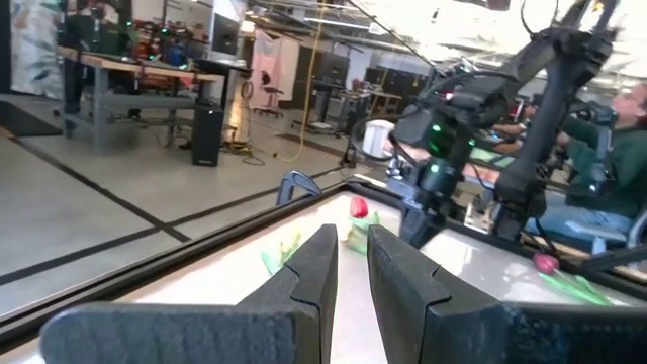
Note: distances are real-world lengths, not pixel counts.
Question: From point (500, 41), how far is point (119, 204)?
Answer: 4960 millimeters.

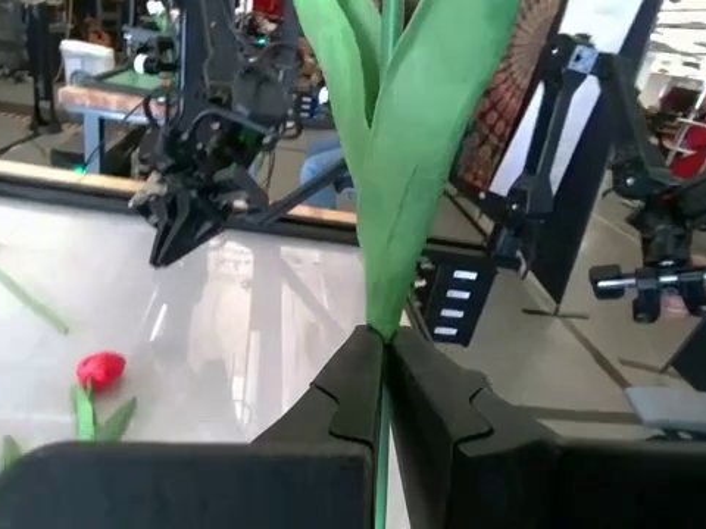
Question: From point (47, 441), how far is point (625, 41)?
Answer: 2687 millimeters.

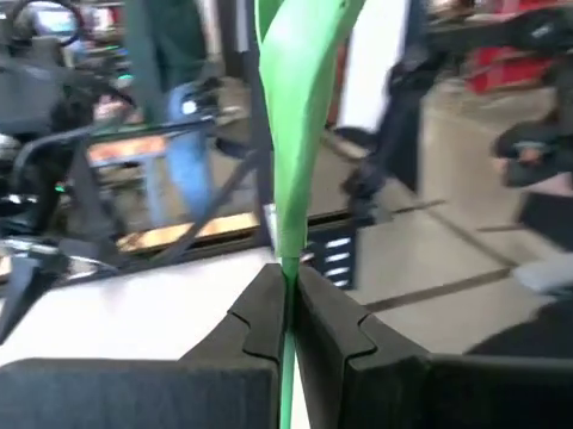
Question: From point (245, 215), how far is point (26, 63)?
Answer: 771 millimeters.

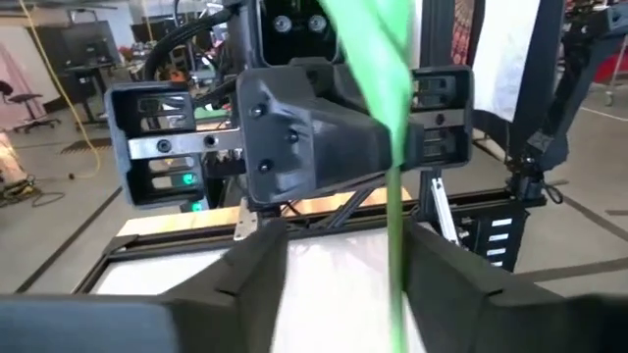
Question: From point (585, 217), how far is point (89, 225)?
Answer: 3589 millimeters.

